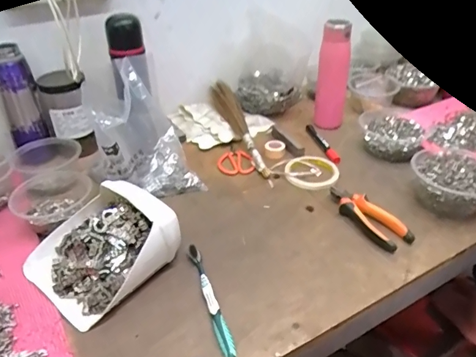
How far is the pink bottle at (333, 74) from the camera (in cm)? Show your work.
Edge pixels: (338, 19), (328, 129)
Physical span parallel to the image plane: about 22.8 cm
Span in the image = sqrt((338 - 328)^2 + (129 - 19)^2) = 110 px
Focal length: about 410 px
Depth = focal length * physical span / span in the image = 410 * 22.8 / 110 = 85.0 cm
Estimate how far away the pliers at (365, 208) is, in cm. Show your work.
Edge pixels: (331, 186), (409, 244)
Physical span parallel to the image plane: about 15.1 cm
Span in the image = sqrt((409 - 331)^2 + (244 - 186)^2) = 97 px
Depth = focal length * physical span / span in the image = 410 * 15.1 / 97 = 63.8 cm
